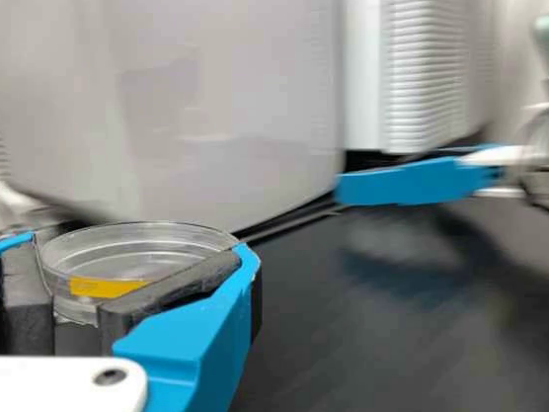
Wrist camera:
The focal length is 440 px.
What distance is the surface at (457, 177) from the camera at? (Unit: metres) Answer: I'd say 0.284 m.
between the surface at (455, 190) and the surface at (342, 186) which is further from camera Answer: I think the surface at (342, 186).
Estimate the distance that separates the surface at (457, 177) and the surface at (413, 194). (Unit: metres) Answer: 0.031 m or so.
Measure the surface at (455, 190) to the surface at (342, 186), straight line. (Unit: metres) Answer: Around 0.082 m.
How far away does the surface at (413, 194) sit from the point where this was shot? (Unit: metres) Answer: 0.305 m from the camera.
